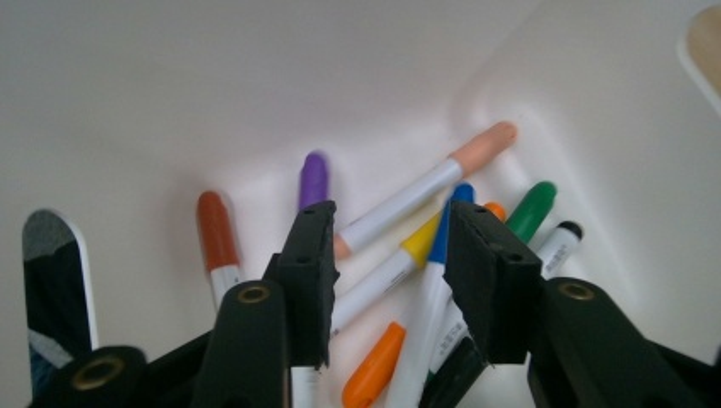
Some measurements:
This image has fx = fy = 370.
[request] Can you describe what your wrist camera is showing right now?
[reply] I'm looking down into a white container holding a loose pile of markers with caps in several colours, such as purple, green and brown. The two black fingers of my gripper reach in from the bottom of the view. There are rounded openings in the container's sides at the left and the upper right.
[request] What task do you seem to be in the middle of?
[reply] Picking up markers from a container
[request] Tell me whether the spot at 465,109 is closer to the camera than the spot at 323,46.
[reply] no
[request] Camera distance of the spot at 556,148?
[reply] 221 mm
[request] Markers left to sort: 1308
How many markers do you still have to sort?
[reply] I still have 1308 markers to sort.
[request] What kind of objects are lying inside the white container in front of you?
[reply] Markers
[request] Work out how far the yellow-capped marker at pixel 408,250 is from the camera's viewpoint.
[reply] 203 mm
